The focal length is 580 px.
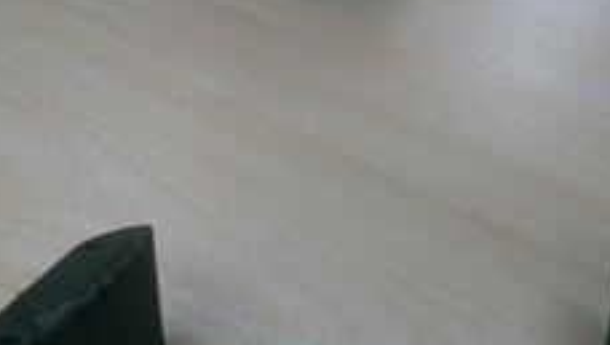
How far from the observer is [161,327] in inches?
4.08

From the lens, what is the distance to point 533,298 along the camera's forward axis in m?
0.107

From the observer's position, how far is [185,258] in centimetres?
11.5

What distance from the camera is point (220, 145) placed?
0.430 ft

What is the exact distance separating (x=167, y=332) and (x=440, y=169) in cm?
6.5

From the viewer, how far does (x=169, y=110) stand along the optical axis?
0.452 feet

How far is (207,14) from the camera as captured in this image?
0.158 meters

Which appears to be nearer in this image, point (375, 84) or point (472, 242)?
point (472, 242)

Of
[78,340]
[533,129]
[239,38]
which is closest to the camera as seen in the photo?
[78,340]

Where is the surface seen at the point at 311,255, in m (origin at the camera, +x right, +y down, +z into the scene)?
(0.001, 0.017, 0.114)

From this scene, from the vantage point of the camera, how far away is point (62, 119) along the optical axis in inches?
5.41

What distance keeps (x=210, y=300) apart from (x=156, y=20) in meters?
0.082

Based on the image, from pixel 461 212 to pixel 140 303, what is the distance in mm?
68

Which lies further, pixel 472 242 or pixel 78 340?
pixel 472 242

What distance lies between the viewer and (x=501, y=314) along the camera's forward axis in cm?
10.5

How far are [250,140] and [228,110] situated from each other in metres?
0.010

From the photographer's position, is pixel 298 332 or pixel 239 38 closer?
pixel 298 332

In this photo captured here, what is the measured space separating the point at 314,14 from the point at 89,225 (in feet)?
0.259

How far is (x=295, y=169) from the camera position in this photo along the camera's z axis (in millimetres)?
127

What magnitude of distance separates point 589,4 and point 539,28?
18 mm

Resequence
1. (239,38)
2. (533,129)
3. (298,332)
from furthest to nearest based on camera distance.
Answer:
(239,38) → (533,129) → (298,332)

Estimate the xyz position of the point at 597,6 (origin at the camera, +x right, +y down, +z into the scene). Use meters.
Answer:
(0.079, -0.044, 0.156)

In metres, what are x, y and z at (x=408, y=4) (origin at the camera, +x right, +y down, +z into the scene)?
(0.028, -0.045, 0.158)
